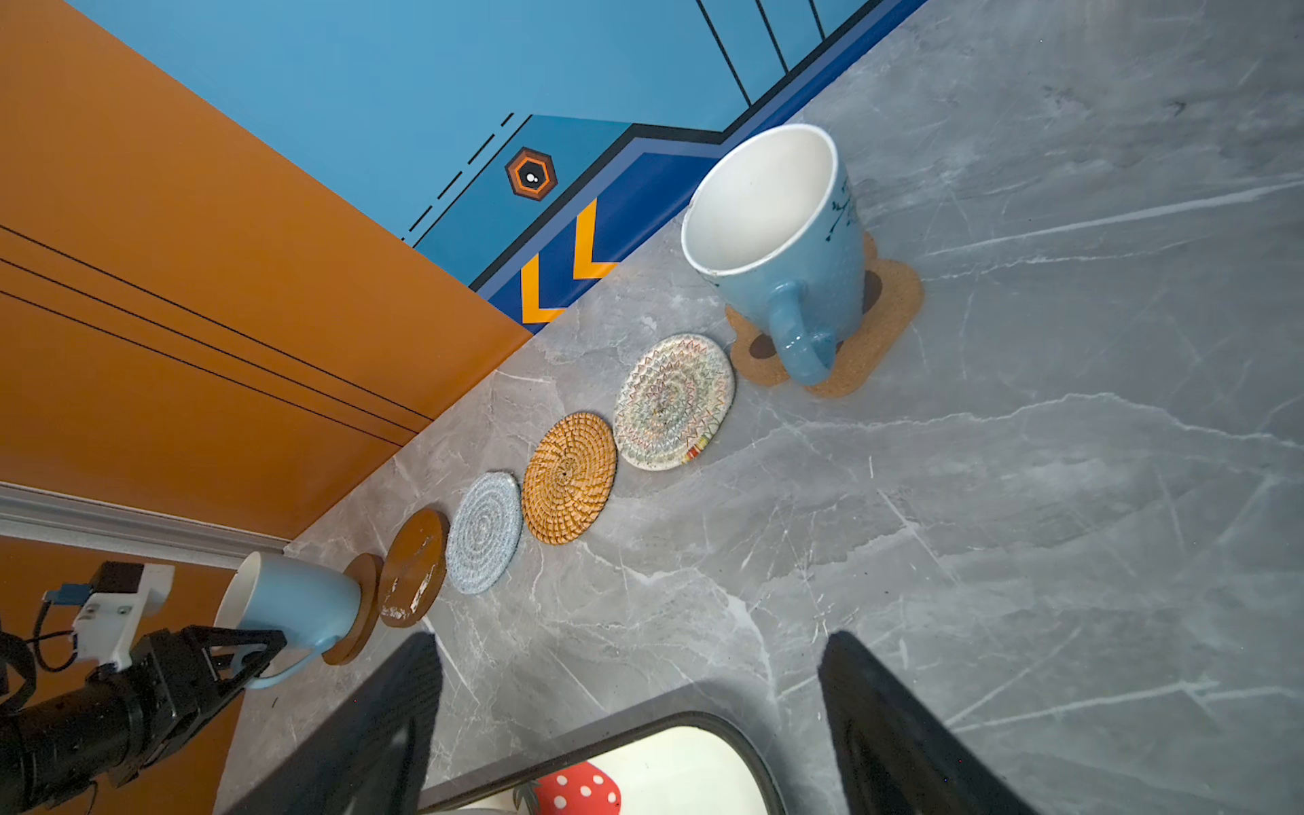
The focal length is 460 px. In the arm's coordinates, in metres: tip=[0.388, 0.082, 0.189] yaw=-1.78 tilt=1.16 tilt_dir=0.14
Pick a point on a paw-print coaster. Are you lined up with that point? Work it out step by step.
Paw-print coaster: at (882, 318)
Going straight down, the gripper lands at: (865, 681)
Offset right in the image ≈ 0.057 m
Offset up in the image ≈ 0.173 m
Image right, in the arm's axes = (cos(yaw), sin(yaw)) = (cos(-1.78), sin(-1.78)) = (-0.208, -0.978)
Image up, in the arm's axes = (-sin(yaw), cos(yaw)) = (0.978, -0.208)
Move = offset right × image right + offset up × image up = 0.057 × (-0.208, -0.978) + 0.173 × (0.978, -0.208) = (0.157, -0.092) m
Goal = tip + move = (0.388, 0.082) + (0.157, -0.092) = (0.545, -0.010) m
Length of the move = √(0.157² + (-0.092)²) = 0.182 m
Lined up (within 0.02 m)? 0.182 ≥ 0.02, so no
